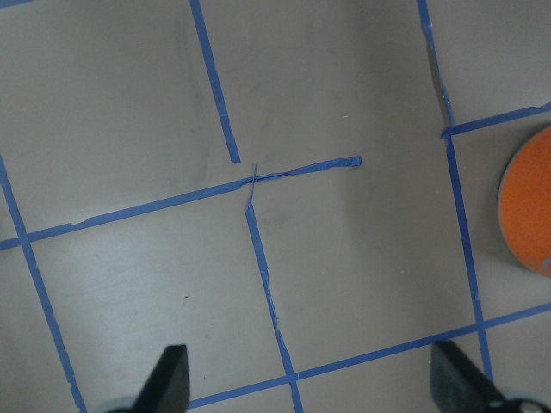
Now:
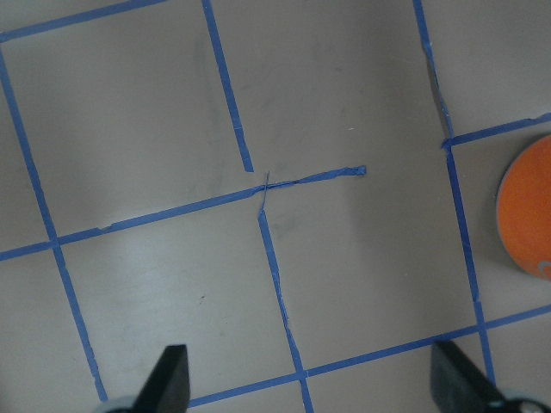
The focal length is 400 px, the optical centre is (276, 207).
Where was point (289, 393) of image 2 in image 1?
[279, 397]
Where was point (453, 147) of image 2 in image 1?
[453, 137]
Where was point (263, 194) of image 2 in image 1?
[251, 186]
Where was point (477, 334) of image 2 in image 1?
[476, 333]
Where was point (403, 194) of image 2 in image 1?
[400, 186]
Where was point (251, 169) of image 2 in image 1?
[238, 160]
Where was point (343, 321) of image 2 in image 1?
[335, 321]
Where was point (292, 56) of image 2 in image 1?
[282, 36]
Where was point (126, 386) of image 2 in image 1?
[105, 392]
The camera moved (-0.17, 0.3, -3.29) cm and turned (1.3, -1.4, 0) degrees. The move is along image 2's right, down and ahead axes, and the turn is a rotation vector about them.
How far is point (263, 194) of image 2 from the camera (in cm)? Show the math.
Same point in image 1: (251, 186)
Lens distortion: small
Corrected for the turn = (251, 186) rotated by (-1.3, 1.4, 0) degrees = (261, 195)
Shift in x = 261 - 263 = -2 px, too small to triangulate
Estimated depth: about 47.7 cm
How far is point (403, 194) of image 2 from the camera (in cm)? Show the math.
Same point in image 1: (400, 186)
Lens distortion: small
Corrected for the turn = (400, 186) rotated by (-1.3, 1.4, 0) degrees = (411, 195)
Shift in x = 411 - 403 = 8 px, too small to triangulate
Estimated depth: about 48.5 cm
